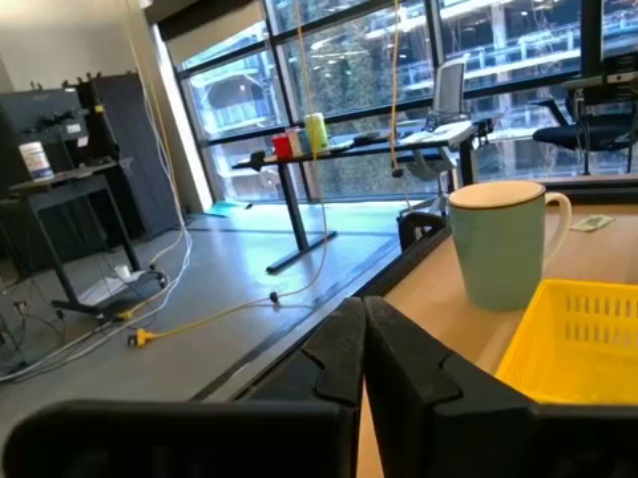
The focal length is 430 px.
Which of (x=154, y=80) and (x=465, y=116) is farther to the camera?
(x=154, y=80)

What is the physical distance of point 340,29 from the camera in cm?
341.4

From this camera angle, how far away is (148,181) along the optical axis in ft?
13.530

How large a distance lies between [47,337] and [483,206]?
3082 mm

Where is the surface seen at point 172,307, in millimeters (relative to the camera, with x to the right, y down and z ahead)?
(-933, 436, 2735)

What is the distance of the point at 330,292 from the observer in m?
2.425

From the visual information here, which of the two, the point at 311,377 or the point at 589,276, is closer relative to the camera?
the point at 311,377

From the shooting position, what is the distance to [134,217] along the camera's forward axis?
13.361 feet

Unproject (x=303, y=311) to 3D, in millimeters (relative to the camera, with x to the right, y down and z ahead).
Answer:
(-80, 384, 2278)

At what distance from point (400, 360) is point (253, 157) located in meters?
2.534

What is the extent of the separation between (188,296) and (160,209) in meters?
1.692

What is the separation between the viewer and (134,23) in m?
4.196

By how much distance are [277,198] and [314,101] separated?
3.626 feet

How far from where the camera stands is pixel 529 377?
30.7cm

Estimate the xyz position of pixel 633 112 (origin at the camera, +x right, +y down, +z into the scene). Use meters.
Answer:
(1.776, -0.717, 2.394)

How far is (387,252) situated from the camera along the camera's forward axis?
2762 millimetres

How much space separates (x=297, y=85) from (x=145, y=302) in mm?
2227

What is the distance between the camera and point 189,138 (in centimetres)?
460.2

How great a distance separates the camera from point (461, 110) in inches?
105.10

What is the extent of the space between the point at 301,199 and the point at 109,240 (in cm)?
175.7

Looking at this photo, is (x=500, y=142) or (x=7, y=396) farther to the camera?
(x=500, y=142)

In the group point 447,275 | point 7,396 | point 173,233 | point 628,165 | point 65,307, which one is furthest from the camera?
point 173,233

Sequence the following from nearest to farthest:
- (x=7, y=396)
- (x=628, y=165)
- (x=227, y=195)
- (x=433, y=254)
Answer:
(x=433, y=254), (x=7, y=396), (x=628, y=165), (x=227, y=195)
